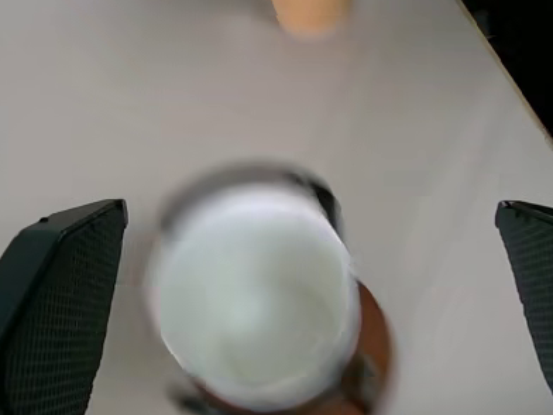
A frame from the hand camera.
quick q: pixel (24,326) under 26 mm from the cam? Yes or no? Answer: No.
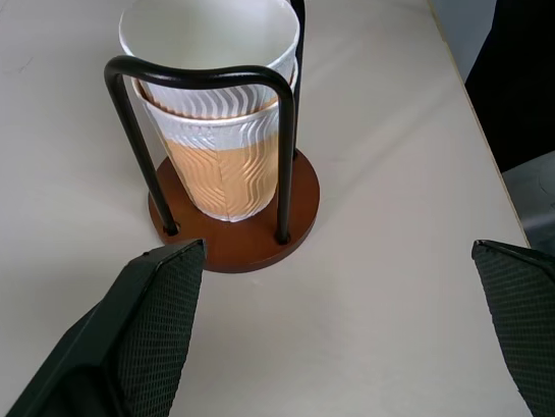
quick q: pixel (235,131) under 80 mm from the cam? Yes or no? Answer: No.
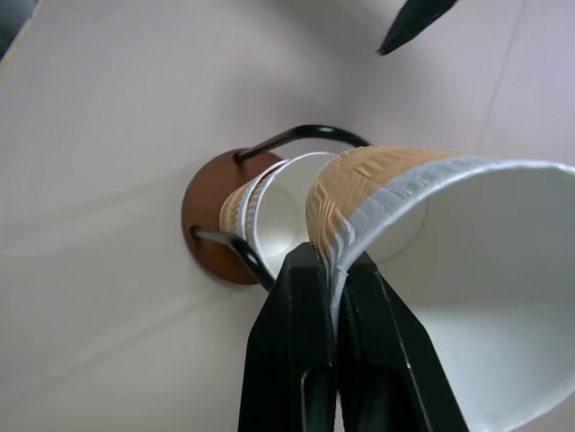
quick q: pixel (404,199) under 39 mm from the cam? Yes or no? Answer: No.
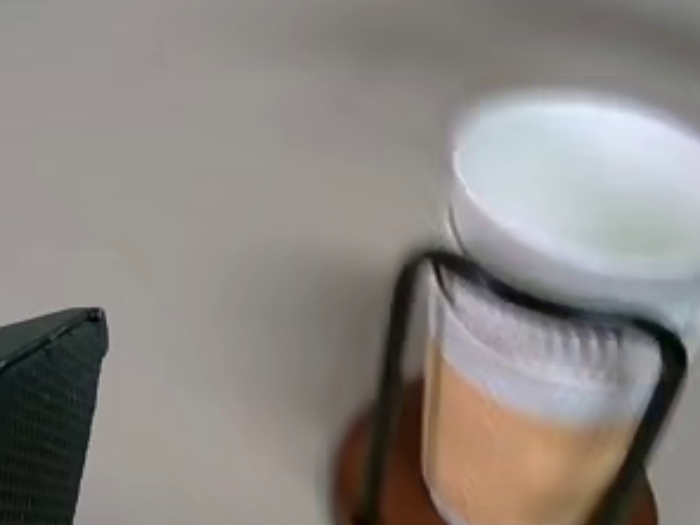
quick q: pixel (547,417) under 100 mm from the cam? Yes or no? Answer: No.
